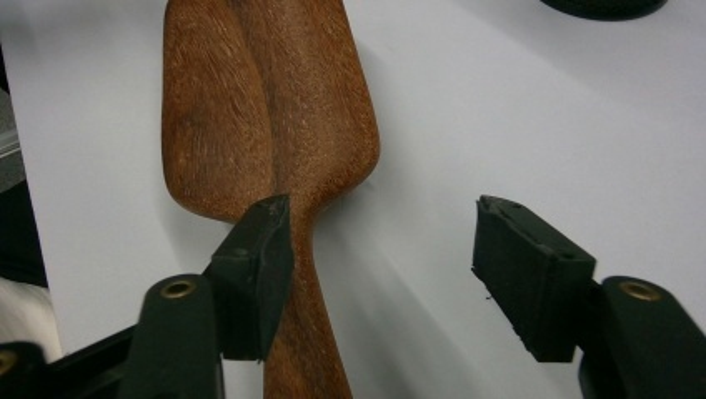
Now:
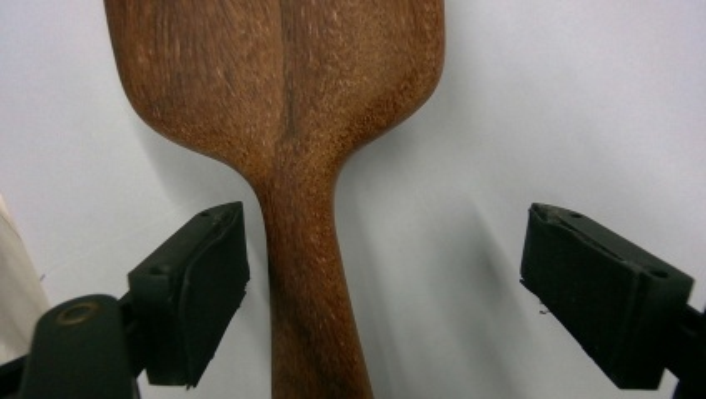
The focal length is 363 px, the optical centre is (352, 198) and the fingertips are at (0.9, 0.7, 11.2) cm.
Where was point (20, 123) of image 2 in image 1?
[75, 231]
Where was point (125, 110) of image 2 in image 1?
[156, 212]
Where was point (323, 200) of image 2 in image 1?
[302, 238]
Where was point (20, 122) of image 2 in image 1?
[75, 229]
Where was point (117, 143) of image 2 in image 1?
[147, 238]
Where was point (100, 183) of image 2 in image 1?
[129, 269]
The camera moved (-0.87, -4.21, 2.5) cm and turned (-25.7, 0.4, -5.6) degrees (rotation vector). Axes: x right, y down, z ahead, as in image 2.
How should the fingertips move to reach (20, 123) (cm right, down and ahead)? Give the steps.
Match in image 1: (75, 231)
Lens distortion: small
With the camera's turn undone = (75, 231) rotated by (25.7, -0.4, 5.6) degrees = (54, 31)
Shift in y = 31 - 123 = -92 px
Pixels from centre = 31 - 198 = -167 px
Depth = (focal length × move down - pixels from centre × move ahead) / shift = (363 × (-4.21) - (-167) × 2.5) / (-92) = (-1528.23 - (-417.5)) / (-92) = -1110.73 / (-92) = 12.1 cm
Right of the camera = (x - centre x) × depth / focal length = (20 - 352) × 12.1 / 363 = -11.1 cm
Down from the camera = (y - centre y) × depth / focal length = (123 - 198) × 12.1 / 363 = -2.5 cm
From the fingertips = (right, down, depth) - fingertips = (-11.1, -2.5, 12.1) - (0.9, 0.7, 11.2) = (-12.0, -3.2, 0.9) cm
If I closed now, would that point be between the fingertips? no
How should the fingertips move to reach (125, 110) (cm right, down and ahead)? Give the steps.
Match in image 1: (156, 212)
Lens distortion: small
With the camera's turn undone = (156, 212) rotated by (25.7, -0.4, 5.6) degrees = (140, 17)
Shift in y = 17 - 110 = -93 px
Pixels from centre = 17 - 198 = -181 px
Depth = (focal length × move down - pixels from centre × move ahead) / shift = (363 × (-4.21) - (-181) × 2.5) / (-93) = (-1528.23 - (-452.5)) / (-93) = -1075.73 / (-93) = 11.6 cm
Right of the camera = (x - centre x) × depth / focal length = (125 - 352) × 11.6 / 363 = -7.3 cm
Down from the camera = (y - centre y) × depth / focal length = (110 - 198) × 11.6 / 363 = -2.8 cm
From the fingertips = (right, down, depth) - fingertips = (-7.3, -2.8, 11.6) - (0.9, 0.7, 11.2) = (-8.2, -3.5, 0.4) cm
If I closed now, would that point be between the fingertips? no
